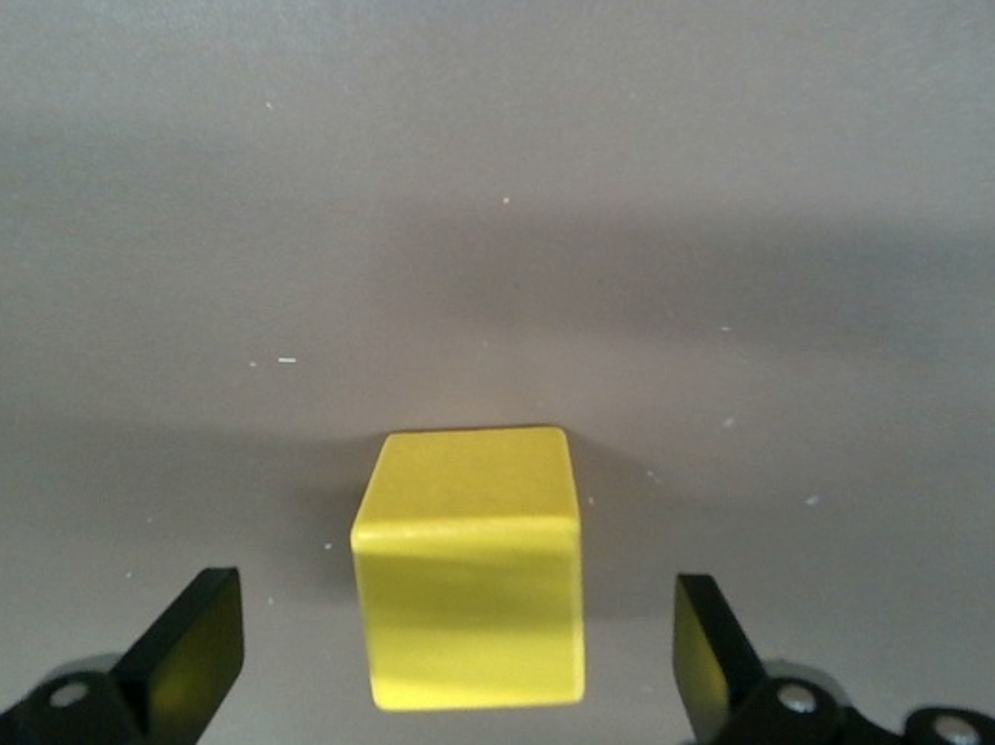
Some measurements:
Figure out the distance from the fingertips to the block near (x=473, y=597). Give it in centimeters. Roughly 0.4 cm.
